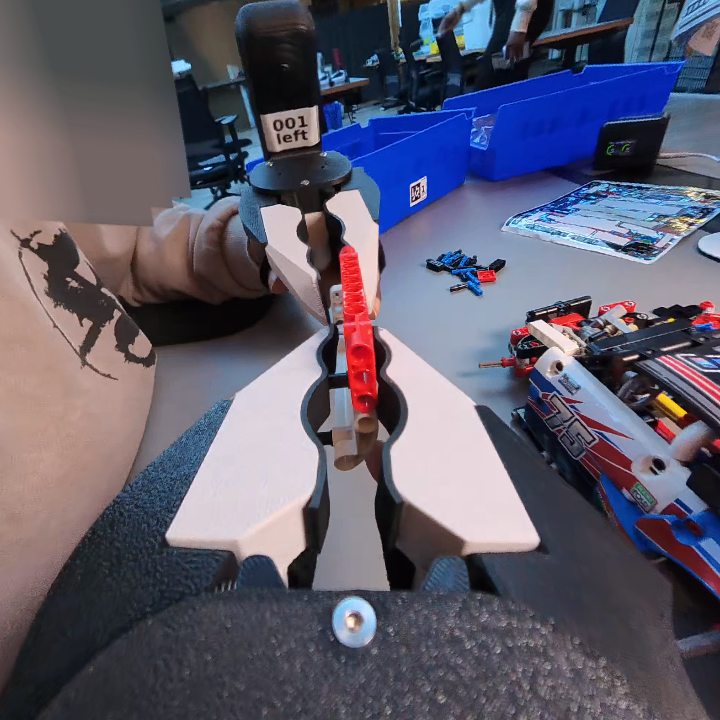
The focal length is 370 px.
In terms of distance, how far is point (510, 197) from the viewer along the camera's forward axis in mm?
527

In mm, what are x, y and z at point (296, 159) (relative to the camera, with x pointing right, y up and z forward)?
(-47, 147, 272)

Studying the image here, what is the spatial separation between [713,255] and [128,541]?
1.472 feet

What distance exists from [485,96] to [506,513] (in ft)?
2.716

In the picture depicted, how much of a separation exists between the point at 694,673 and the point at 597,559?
0.428 ft

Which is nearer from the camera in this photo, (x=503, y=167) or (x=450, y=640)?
(x=450, y=640)

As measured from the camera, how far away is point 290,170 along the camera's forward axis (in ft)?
0.861

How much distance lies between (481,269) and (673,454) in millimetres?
264

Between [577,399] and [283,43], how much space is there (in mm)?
249

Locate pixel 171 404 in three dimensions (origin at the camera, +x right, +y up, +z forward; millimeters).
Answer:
(-155, -37, 301)

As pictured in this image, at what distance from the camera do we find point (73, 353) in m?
0.248

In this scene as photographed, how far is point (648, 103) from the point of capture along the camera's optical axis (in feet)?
1.843

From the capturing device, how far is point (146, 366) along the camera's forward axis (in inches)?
12.43

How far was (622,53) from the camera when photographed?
2901 millimetres

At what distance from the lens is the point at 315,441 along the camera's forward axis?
8.4 cm

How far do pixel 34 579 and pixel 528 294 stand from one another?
1.256 ft

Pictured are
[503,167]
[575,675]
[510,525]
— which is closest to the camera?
[575,675]

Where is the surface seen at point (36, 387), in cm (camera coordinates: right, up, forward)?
(-19.0, -1.6, 21.3)

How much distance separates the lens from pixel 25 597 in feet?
0.554

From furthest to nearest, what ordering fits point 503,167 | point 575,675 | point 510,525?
point 503,167, point 510,525, point 575,675

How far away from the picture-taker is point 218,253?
13.57 inches
